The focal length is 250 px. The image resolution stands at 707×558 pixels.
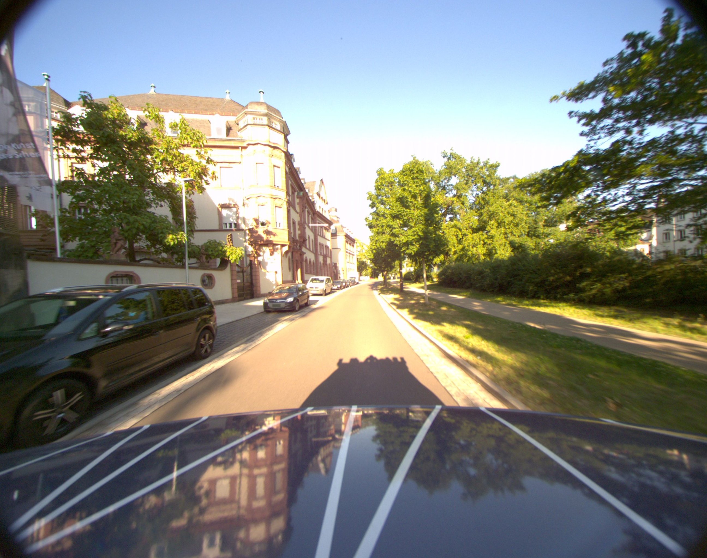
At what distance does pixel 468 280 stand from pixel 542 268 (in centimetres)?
825

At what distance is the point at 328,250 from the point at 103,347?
5643 centimetres

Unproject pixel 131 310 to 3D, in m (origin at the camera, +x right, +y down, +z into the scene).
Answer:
(-3.64, 0.48, 4.06)

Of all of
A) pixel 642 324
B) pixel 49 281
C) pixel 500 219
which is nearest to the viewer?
pixel 642 324

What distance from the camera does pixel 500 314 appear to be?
8008mm

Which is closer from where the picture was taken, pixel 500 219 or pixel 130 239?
pixel 130 239

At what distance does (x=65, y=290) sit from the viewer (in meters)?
8.17

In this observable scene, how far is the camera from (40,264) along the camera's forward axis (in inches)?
295

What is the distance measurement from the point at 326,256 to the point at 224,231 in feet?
104

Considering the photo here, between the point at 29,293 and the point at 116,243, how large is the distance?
3.27 meters

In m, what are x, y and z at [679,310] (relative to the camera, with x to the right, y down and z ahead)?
(8.64, 0.76, 6.61)

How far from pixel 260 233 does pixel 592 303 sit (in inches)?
943

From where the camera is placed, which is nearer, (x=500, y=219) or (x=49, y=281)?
(x=49, y=281)

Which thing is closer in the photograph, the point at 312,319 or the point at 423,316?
the point at 423,316

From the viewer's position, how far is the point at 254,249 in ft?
74.6

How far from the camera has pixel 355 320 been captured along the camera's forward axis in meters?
8.93

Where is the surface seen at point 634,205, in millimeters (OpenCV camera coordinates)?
(7930, -2164, 7038)

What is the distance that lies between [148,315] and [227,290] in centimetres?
1493

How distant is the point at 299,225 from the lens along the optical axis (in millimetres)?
34235

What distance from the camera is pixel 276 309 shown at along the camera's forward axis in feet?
40.7

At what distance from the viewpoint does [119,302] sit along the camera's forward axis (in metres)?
3.67

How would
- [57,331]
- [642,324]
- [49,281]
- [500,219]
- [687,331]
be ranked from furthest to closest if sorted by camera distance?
[500,219] → [49,281] → [642,324] → [687,331] → [57,331]

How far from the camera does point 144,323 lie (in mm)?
3993
